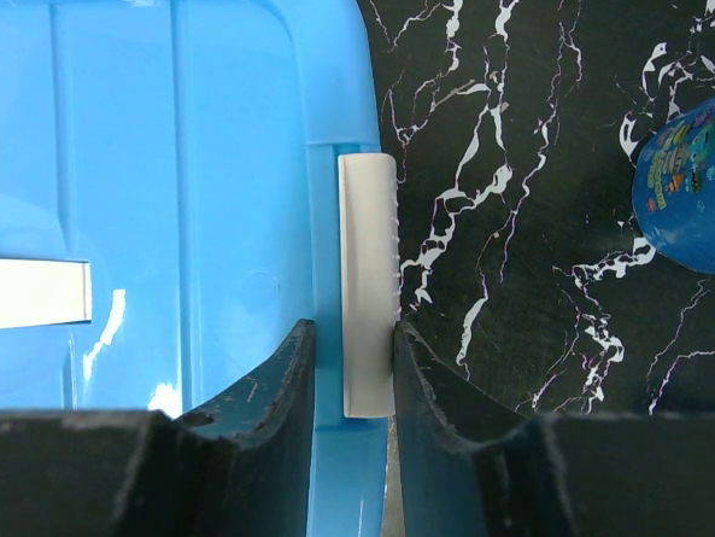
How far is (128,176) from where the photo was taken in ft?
0.51

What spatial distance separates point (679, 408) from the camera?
31.0 centimetres

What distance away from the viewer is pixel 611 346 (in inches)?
12.37

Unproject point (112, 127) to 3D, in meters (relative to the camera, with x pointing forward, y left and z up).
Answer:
(0.155, 0.080, 0.046)

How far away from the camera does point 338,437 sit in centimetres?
14.4

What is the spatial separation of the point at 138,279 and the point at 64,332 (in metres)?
0.03

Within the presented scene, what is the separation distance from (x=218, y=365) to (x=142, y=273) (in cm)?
3.9

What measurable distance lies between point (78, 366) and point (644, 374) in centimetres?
32.8

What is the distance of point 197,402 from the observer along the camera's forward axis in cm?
15.4

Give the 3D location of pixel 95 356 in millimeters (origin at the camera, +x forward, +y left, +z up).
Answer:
(158, 88, -30)

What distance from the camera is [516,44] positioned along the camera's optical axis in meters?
0.32

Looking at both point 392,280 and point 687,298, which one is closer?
point 392,280

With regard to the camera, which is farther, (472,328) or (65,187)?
(472,328)

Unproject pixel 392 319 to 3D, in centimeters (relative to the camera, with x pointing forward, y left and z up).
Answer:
(14.5, -1.1, -1.6)

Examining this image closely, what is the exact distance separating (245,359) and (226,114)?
3.10 inches

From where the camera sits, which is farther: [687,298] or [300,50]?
[687,298]

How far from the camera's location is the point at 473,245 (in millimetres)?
323

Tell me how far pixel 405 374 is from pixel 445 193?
0.23 metres

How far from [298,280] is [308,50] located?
0.229ft

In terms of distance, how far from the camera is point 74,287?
0.16 meters

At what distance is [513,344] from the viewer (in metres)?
0.32
